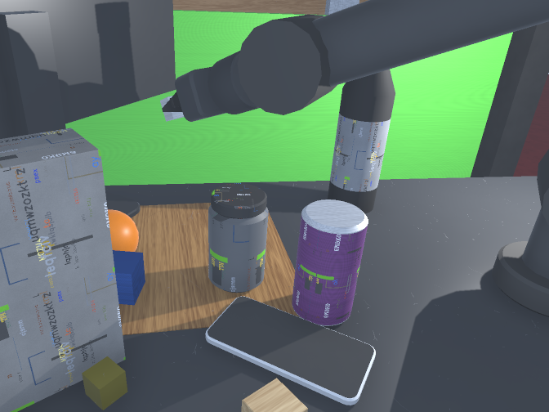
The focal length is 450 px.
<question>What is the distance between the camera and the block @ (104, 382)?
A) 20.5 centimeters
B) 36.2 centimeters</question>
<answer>B</answer>
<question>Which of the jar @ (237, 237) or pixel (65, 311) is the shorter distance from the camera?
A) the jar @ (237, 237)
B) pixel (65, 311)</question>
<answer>B</answer>
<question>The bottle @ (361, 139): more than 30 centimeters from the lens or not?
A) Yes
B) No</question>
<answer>A</answer>
